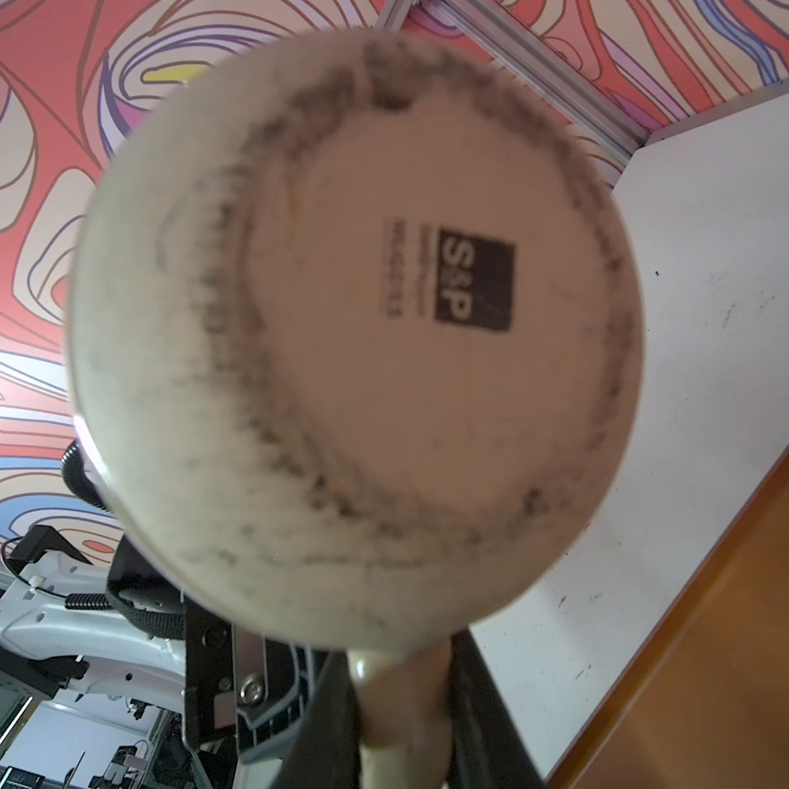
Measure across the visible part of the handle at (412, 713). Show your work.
Real span: about 1.3 cm
Edges: (360, 714), (447, 713)
Apparent span = sqrt((447 - 360)^2 + (714 - 713)^2) = 87 px
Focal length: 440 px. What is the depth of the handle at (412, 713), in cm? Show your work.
Depth = focal length * real span / apparent span = 440 * 1.3 / 87 = 6.6 cm
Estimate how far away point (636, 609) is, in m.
0.317
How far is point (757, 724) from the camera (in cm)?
22.6
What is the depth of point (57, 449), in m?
0.686
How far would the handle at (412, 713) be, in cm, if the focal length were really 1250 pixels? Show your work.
Depth = focal length * real span / apparent span = 1250 * 1.3 / 87 = 18.7 cm
